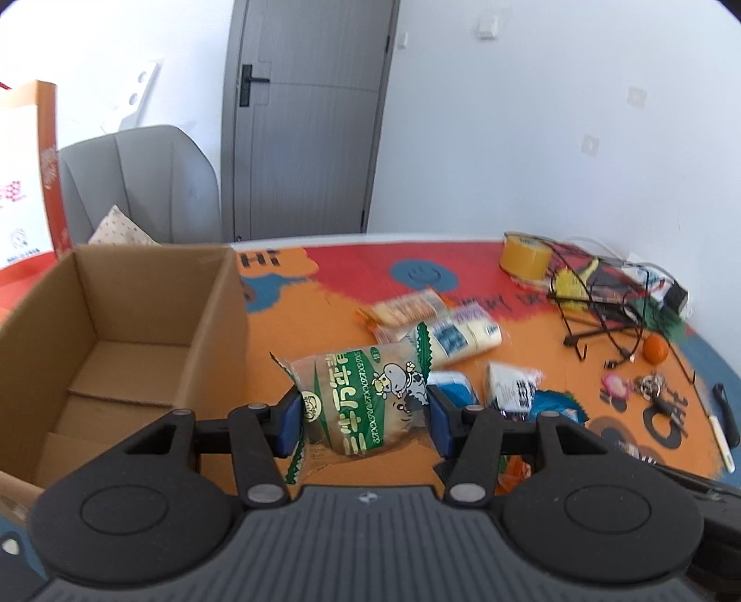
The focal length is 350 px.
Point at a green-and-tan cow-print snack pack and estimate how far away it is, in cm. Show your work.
Position in the image: (361, 394)
Edges: (353, 350), (380, 449)
Span in the image = sqrt((380 - 353)**2 + (449 - 350)**2) = 103 px
True span ~ 4.1 cm
Distance = focal length * true span / span in the image = 350 * 4.1 / 103 = 13.9 cm
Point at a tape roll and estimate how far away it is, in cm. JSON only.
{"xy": [526, 257], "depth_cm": 47.2}
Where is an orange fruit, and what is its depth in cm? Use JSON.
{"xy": [656, 348], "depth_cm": 33.6}
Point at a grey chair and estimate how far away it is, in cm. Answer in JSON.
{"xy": [139, 185], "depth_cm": 67.3}
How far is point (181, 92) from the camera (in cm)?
124.7
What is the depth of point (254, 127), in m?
1.508
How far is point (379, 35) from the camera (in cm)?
141.9
